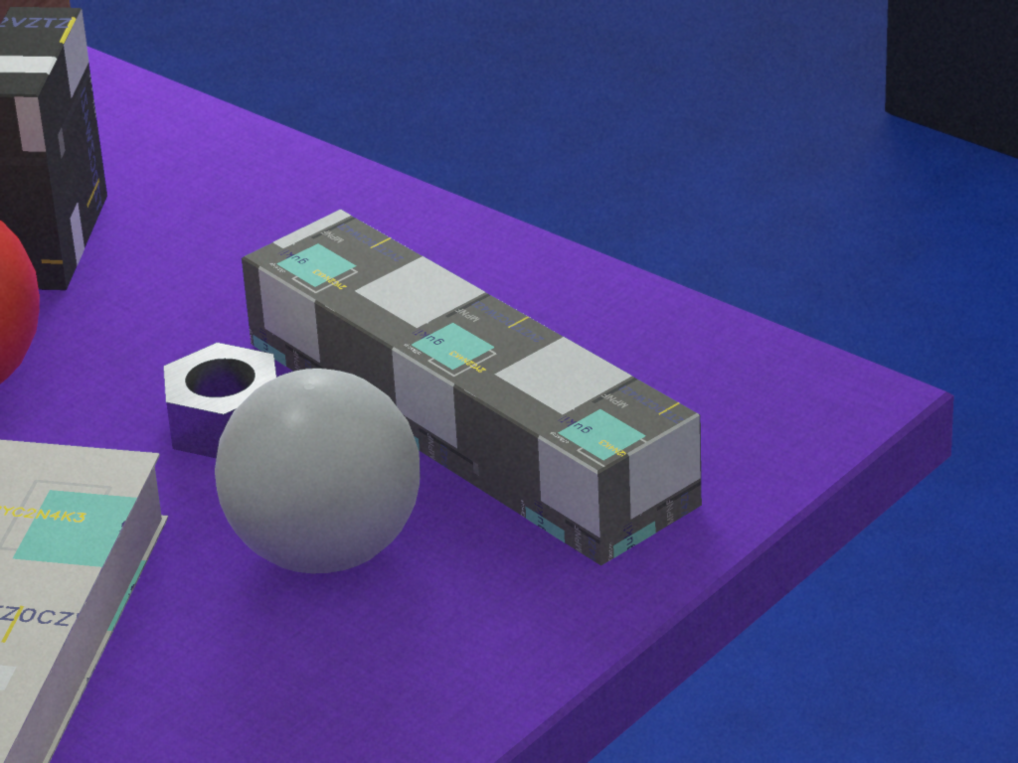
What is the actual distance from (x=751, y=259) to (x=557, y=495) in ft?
4.951

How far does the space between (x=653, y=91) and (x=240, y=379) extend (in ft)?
5.532

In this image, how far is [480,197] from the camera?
260.4 centimetres

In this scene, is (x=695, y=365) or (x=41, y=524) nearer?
(x=41, y=524)

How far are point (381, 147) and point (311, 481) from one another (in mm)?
1727

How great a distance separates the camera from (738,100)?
2.720 m

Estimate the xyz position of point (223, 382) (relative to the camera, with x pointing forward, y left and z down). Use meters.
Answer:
(1.091, 0.101, 0.001)

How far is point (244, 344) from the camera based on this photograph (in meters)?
1.128

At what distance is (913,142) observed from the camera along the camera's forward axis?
104.17 inches

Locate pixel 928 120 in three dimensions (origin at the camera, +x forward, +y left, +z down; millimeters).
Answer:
(2656, -361, -225)

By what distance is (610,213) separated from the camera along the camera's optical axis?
2573 mm

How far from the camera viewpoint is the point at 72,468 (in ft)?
3.354

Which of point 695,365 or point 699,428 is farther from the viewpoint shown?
point 695,365

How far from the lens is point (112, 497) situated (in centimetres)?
100.8

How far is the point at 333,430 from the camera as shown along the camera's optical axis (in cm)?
97.4

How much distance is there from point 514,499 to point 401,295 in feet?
0.304

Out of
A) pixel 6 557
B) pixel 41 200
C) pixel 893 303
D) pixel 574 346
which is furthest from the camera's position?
pixel 893 303
